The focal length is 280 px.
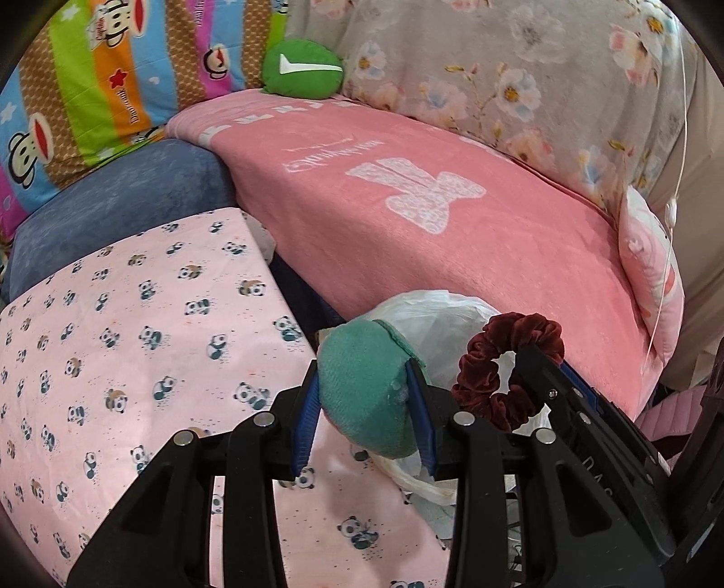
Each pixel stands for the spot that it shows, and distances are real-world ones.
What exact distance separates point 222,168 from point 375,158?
0.426 m

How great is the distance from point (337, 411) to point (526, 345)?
0.113 meters

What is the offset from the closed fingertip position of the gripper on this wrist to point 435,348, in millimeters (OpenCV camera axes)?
(113, 49, 287)

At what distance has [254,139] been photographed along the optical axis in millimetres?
562

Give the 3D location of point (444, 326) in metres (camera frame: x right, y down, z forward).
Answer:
(0.116, 0.046, 0.382)

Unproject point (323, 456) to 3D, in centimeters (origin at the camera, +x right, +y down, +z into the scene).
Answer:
(-3.6, 14.9, 22.4)

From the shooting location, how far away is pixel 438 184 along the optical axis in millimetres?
519

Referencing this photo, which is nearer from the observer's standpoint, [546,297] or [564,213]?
[546,297]

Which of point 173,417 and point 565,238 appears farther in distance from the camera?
point 565,238

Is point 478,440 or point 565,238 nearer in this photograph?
point 478,440

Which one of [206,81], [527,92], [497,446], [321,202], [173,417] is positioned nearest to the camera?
[497,446]

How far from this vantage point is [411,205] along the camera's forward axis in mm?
440

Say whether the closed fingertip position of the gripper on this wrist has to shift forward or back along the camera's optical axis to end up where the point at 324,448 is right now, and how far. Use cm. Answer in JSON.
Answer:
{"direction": "forward", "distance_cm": 9.8}

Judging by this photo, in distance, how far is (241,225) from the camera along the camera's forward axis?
0.420 metres

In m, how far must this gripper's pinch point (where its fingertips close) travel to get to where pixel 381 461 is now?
0.142

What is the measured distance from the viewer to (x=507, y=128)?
710 millimetres

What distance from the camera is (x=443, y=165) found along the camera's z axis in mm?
597

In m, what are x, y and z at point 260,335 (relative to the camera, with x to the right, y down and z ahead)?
(-0.115, 0.047, 0.297)

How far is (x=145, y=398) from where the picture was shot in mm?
215

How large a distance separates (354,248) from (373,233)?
53 mm

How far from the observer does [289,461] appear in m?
0.063

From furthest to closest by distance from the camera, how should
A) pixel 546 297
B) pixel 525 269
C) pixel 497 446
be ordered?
pixel 525 269, pixel 546 297, pixel 497 446

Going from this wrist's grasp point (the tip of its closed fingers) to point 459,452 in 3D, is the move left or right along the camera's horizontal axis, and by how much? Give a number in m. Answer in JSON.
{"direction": "right", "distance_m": 0.027}

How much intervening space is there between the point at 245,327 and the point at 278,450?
258mm

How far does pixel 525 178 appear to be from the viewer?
67.1 cm

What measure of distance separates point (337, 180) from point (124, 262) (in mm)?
393

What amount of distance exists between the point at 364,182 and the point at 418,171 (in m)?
0.157
